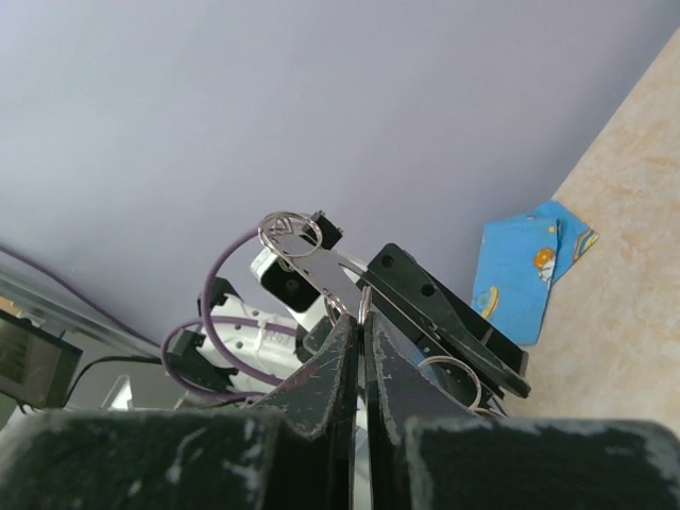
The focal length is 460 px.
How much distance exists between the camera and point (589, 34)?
2.284 feet

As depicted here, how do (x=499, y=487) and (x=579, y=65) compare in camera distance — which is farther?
(x=579, y=65)

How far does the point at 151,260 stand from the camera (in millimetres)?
750

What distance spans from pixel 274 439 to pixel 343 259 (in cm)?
25.1

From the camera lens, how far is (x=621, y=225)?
562 millimetres

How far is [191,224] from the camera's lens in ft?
2.42

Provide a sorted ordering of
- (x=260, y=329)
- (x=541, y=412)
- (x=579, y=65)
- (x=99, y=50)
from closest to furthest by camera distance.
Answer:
(x=260, y=329) → (x=541, y=412) → (x=99, y=50) → (x=579, y=65)

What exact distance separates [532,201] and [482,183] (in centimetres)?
10.1

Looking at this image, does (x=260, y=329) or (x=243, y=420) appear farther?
(x=260, y=329)

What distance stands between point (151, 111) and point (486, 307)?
57.4 cm

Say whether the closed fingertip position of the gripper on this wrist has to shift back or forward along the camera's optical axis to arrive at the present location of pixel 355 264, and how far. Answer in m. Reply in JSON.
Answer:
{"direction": "forward", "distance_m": 0.134}

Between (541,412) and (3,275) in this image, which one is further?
(3,275)

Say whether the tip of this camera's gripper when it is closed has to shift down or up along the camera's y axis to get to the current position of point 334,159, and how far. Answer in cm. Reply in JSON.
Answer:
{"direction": "up", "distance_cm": 17.0}

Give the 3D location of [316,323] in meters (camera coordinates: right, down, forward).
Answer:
(-0.015, 0.044, 0.296)

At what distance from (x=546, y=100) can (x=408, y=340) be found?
636 millimetres

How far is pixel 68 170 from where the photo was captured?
69.6cm

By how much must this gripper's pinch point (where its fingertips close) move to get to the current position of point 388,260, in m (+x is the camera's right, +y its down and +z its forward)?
(0.021, -0.018, 0.123)

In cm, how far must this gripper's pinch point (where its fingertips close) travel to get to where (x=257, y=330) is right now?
32.2

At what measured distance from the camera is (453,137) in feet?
2.39

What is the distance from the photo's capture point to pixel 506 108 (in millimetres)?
722

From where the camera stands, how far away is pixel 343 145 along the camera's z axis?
2.356 ft

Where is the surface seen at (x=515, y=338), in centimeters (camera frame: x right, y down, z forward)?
(24.5, 11.6, 62.1)

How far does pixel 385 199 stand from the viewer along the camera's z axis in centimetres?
75.1

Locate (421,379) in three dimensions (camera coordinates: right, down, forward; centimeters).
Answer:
(1.6, 2.5, 9.0)

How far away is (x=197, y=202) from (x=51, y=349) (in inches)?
11.09

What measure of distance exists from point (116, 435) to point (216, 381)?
1.578 feet

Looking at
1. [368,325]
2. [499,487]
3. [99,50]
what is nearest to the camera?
[499,487]
